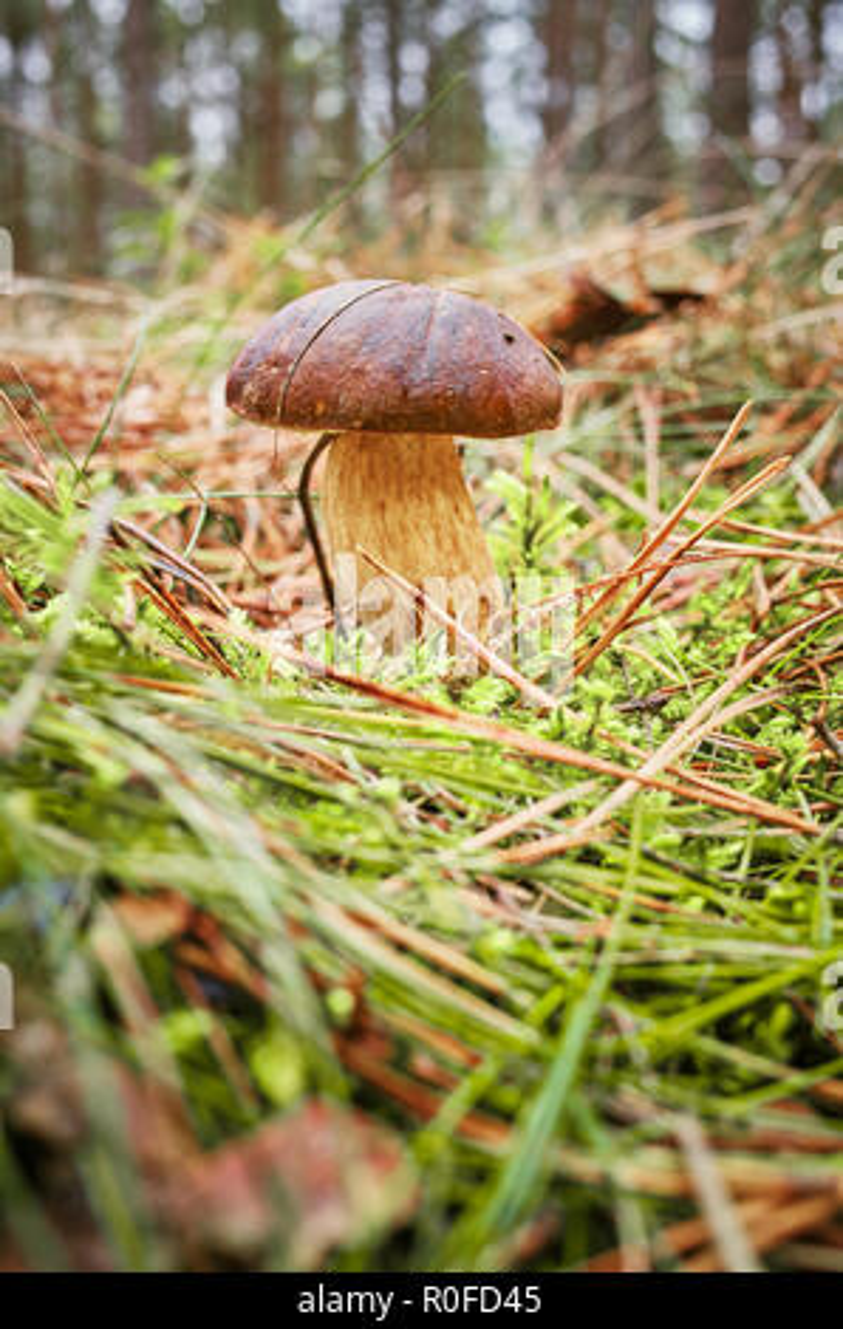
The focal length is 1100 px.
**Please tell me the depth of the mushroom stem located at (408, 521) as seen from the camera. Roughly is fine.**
Roughly 280mm from the viewpoint.

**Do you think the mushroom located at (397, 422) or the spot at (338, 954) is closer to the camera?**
The spot at (338, 954) is nearer the lens.

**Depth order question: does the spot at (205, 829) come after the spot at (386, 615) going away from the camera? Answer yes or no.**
No

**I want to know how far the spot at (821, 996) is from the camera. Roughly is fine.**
164mm.

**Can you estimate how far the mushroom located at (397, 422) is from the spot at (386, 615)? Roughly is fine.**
It comes to 53mm.

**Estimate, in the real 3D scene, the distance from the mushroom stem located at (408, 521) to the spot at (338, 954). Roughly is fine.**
It comes to 147mm.

